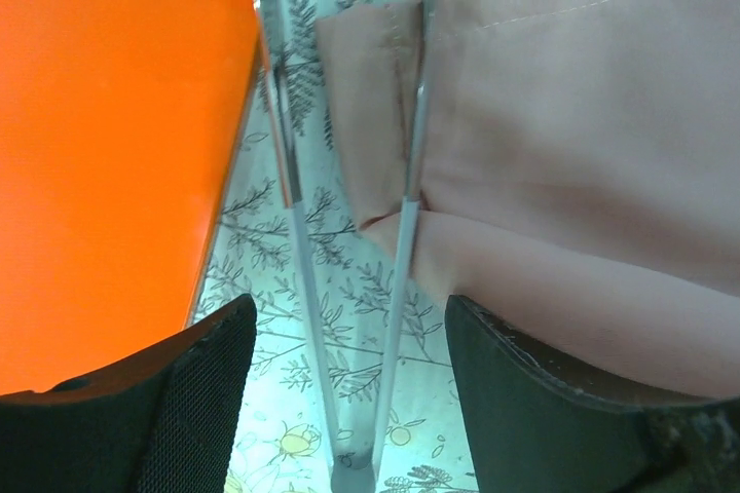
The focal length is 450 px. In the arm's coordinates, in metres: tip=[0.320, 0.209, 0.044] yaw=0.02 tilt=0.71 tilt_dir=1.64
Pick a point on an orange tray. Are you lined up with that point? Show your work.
Orange tray: pixel (82, 95)
Going straight down, the gripper lands at: (357, 278)
Gap right in the image ≈ -0.110 m
Gap up in the image ≈ 0.076 m
Image right, in the arm's axes = (cos(yaw), sin(yaw)) = (cos(0.02), sin(0.02)) = (1.000, 0.020)
Image up, in the arm's axes = (-sin(yaw), cos(yaw)) = (-0.020, 1.000)
Move = gap right * image right + gap up * image up = -0.110 * (1.000, 0.020) + 0.076 * (-0.020, 1.000) = (-0.112, 0.074) m
Goal = tip + move = (0.320, 0.209) + (-0.112, 0.074) = (0.208, 0.283) m
Distance to move = sqrt((-0.112)^2 + 0.074^2) = 0.134 m
Lined up (within 0.02 m)? 0.134 >= 0.02, so no
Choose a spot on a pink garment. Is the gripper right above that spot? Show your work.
Pink garment: pixel (602, 226)
Going straight down, the gripper lands at: (357, 278)
Gap right in the image ≈ 0.098 m
Gap up in the image ≈ 0.023 m
Image right, in the arm's axes = (cos(yaw), sin(yaw)) = (cos(0.02), sin(0.02)) = (1.000, 0.020)
Image up, in the arm's axes = (-sin(yaw), cos(yaw)) = (-0.020, 1.000)
Move = gap right * image right + gap up * image up = 0.098 * (1.000, 0.020) + 0.023 * (-0.020, 1.000) = (0.098, 0.025) m
Goal = tip + move = (0.320, 0.209) + (0.098, 0.025) = (0.418, 0.234) m
Distance to move = sqrt(0.098^2 + 0.025^2) = 0.101 m
Lined up (within 0.02 m)? 0.101 >= 0.02, so no
